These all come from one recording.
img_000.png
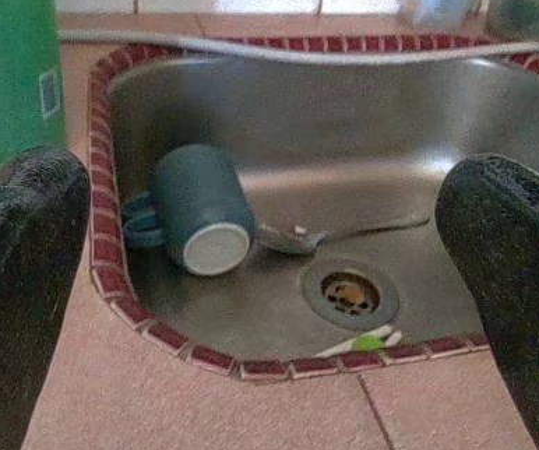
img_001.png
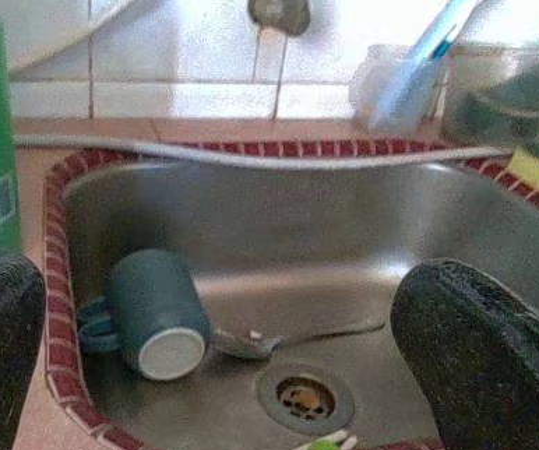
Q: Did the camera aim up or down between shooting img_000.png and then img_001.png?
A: Up.
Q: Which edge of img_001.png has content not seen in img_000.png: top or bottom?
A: Top.
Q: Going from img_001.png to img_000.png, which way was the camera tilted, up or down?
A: Down.
